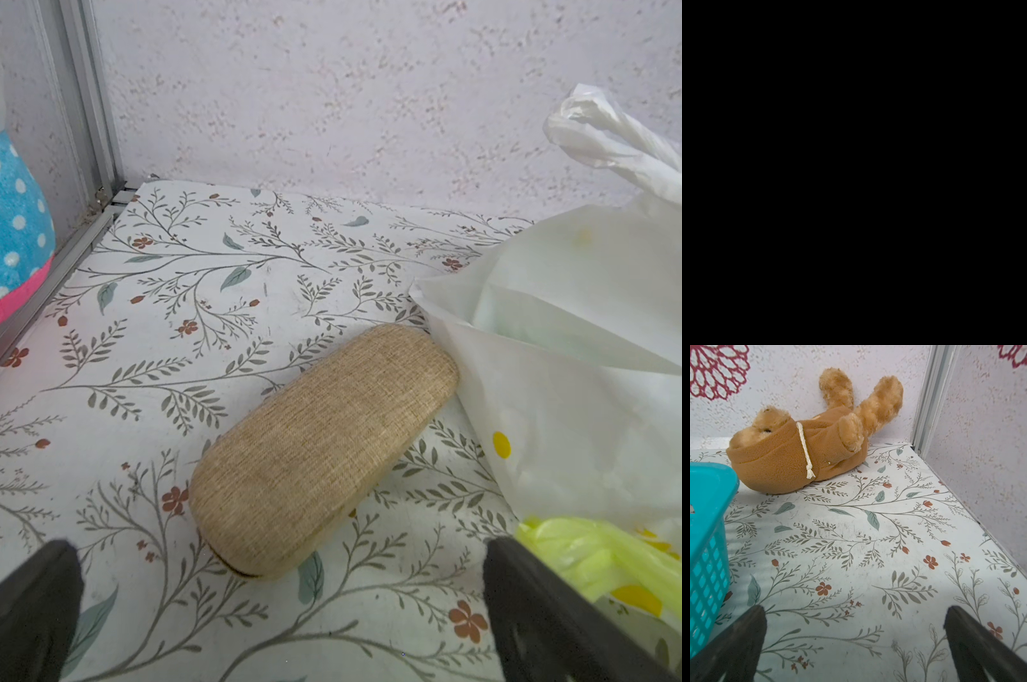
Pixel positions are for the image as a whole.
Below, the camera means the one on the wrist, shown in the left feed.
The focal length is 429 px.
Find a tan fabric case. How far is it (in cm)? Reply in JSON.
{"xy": [322, 448], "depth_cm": 18.2}
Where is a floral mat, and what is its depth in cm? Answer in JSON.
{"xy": [174, 337], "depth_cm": 27.1}
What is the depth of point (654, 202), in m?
0.156
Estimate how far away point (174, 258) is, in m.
0.325
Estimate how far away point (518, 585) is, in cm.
8.2
